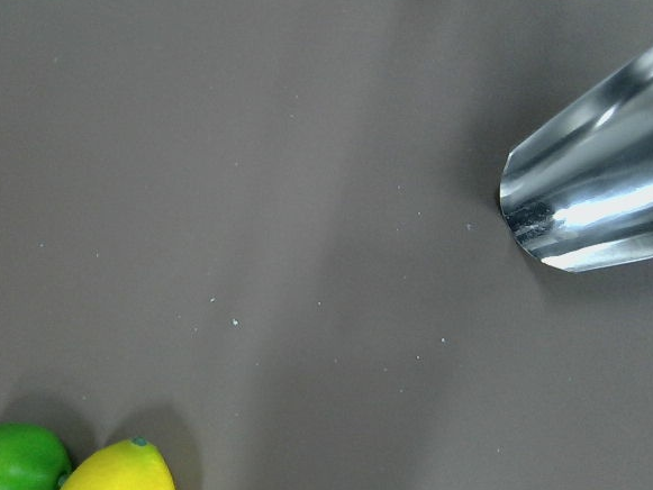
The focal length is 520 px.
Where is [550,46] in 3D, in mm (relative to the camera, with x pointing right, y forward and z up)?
(124, 289, 110)

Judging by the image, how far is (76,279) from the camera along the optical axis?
0.329 meters

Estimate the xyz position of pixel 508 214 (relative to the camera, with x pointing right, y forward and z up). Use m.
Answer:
(0.098, 0.280, 0.017)

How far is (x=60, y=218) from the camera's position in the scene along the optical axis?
336 millimetres

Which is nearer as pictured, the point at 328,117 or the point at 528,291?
the point at 528,291

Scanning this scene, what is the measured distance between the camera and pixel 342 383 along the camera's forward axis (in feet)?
0.962

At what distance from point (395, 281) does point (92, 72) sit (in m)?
0.241

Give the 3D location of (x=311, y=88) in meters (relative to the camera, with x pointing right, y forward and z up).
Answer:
(-0.009, 0.312, 0.095)

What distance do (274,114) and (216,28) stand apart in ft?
0.232

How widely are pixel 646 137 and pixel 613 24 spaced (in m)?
0.073

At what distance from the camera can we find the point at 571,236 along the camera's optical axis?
0.880 ft

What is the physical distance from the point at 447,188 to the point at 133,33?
22.8cm

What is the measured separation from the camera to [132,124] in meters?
0.332

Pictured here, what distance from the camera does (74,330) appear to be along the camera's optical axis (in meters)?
0.326

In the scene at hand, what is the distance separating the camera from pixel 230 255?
31.2 cm

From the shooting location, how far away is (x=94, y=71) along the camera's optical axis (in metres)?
0.341

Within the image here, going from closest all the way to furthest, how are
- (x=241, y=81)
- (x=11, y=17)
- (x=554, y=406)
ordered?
1. (x=554, y=406)
2. (x=241, y=81)
3. (x=11, y=17)

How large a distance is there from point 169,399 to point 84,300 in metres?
0.084

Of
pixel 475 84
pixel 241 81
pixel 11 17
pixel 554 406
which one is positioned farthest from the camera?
pixel 11 17

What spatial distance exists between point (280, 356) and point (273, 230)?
7.4 cm

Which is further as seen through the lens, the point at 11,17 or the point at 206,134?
the point at 11,17

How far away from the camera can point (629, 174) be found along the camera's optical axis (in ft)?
0.851

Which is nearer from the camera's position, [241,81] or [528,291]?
[528,291]
